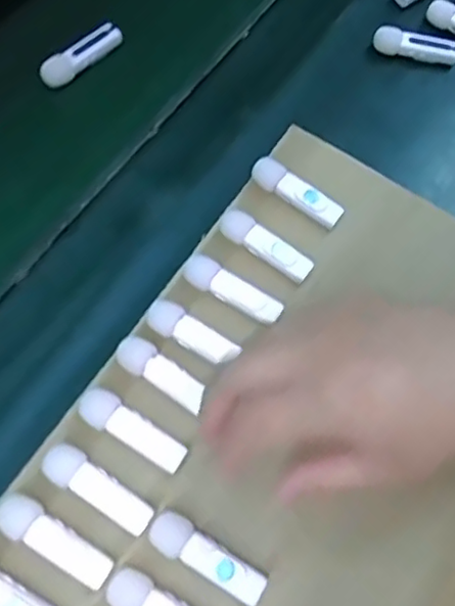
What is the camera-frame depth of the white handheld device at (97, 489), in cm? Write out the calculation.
Edge pixels: (46, 454), (149, 522)
Real span parallel to the image plane ≈ 6.5 cm
Span in pixels = √((149 - 46)² + (522 - 454)²) = 123 px
Focal length ≈ 640 px
Distance = focal length · real span / span in pixels = 640 · 6.5 / 123 = 33.8 cm
